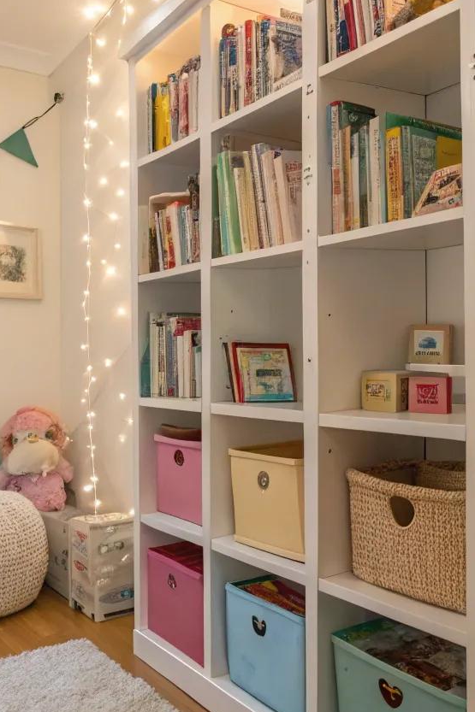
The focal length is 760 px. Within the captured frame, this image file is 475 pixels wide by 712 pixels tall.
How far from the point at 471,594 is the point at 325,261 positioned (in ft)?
2.41

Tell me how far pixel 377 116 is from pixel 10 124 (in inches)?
94.3

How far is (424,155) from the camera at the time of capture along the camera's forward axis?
1.50 meters

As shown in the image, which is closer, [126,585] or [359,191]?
[359,191]

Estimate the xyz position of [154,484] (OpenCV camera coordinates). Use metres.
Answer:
(-0.26, 0.40, 2.44)

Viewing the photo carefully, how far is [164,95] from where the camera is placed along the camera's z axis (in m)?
2.35

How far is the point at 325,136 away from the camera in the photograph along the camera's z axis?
163 cm

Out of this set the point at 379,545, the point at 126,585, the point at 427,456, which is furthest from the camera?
the point at 126,585

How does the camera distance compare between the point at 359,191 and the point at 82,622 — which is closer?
the point at 359,191

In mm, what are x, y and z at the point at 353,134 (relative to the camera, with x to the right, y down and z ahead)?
(247, -474, 1588)

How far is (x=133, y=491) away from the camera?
249 centimetres

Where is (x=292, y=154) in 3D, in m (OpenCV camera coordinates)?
(0.14, -0.51, 1.88)

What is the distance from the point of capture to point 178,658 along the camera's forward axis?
221cm

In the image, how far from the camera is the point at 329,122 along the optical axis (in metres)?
1.63

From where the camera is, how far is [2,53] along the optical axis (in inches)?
136

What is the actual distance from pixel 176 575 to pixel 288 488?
635mm

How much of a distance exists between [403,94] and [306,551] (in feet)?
3.55

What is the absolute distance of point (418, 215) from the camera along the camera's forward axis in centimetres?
142

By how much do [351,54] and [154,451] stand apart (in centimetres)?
139

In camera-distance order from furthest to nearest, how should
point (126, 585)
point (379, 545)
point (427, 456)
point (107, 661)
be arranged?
point (126, 585) > point (107, 661) > point (427, 456) > point (379, 545)

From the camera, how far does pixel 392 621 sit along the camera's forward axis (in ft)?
5.77

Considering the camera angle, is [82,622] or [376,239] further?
[82,622]

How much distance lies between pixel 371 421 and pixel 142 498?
1.14 meters
